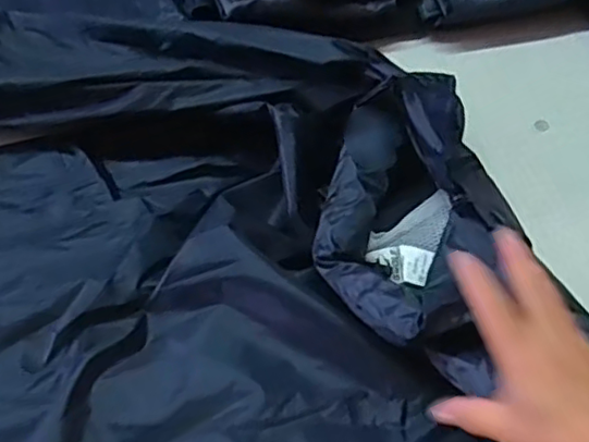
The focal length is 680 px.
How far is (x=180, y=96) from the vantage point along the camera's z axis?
0.60 metres

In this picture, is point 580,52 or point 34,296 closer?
point 34,296

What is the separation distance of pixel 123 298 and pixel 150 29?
10.71 inches

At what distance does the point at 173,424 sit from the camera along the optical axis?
0.48m

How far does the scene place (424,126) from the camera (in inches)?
22.17

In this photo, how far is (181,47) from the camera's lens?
2.155 ft

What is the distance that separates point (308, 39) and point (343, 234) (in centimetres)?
21.5

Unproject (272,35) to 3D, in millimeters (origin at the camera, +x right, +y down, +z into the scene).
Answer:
(-21, -178, 641)

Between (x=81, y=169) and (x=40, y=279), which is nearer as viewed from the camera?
(x=40, y=279)

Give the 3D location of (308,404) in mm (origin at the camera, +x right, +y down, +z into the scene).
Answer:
(10, 135, 508)

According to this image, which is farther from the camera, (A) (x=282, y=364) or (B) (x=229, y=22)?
(B) (x=229, y=22)

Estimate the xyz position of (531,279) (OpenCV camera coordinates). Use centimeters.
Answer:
(15.3, 3.7, 43.8)

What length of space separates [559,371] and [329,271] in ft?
0.61

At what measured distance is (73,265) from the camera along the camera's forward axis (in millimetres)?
536

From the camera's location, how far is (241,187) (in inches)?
23.16

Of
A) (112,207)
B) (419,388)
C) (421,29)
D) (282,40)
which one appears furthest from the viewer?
(421,29)

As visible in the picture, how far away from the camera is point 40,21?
67.1 cm

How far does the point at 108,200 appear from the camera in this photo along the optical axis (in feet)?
1.92

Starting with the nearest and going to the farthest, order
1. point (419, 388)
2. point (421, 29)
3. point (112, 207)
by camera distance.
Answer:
point (419, 388) → point (112, 207) → point (421, 29)

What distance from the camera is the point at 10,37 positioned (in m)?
0.65

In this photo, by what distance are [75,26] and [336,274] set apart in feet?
1.23

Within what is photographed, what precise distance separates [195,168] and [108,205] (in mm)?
84

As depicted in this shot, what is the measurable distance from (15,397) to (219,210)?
205mm
